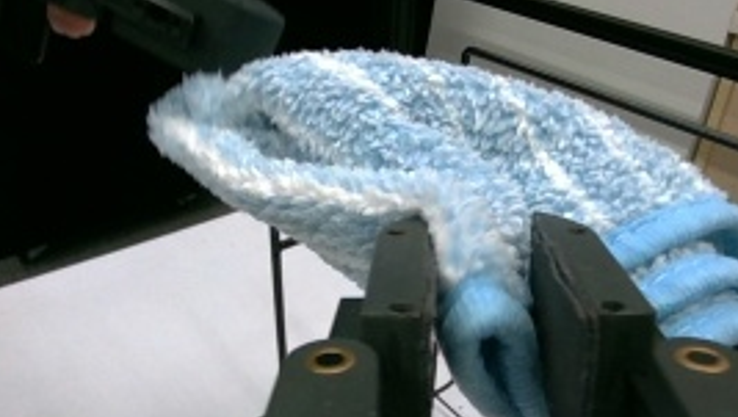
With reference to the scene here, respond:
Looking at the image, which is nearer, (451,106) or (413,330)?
(413,330)

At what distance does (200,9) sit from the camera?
16.0 centimetres

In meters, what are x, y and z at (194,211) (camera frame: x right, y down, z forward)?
(-0.493, 0.009, 1.780)

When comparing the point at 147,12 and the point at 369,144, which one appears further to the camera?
the point at 147,12

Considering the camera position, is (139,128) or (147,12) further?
(139,128)

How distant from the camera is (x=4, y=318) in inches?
19.94

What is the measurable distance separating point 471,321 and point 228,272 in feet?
1.631

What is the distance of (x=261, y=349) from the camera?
1.571 feet

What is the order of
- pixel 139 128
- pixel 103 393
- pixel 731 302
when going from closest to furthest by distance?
pixel 731 302 < pixel 103 393 < pixel 139 128

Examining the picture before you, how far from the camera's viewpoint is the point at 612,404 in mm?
71

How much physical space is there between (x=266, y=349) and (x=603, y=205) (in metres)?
0.404

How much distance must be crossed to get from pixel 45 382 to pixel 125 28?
0.373m

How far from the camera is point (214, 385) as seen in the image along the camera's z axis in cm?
44.6

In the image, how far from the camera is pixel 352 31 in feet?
5.376

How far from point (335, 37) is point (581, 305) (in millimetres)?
1619

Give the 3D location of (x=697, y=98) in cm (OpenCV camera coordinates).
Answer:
(71.7, -24.2, 124.8)

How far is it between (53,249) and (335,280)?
1270 mm

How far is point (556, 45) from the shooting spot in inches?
58.47

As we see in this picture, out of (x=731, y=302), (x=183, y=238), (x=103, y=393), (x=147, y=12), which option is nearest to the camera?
(x=731, y=302)

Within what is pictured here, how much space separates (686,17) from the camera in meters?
1.204

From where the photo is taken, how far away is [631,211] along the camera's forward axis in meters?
0.110

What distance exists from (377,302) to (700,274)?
0.194 ft

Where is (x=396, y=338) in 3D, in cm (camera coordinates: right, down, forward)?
(0.3, 1.5, 7.0)
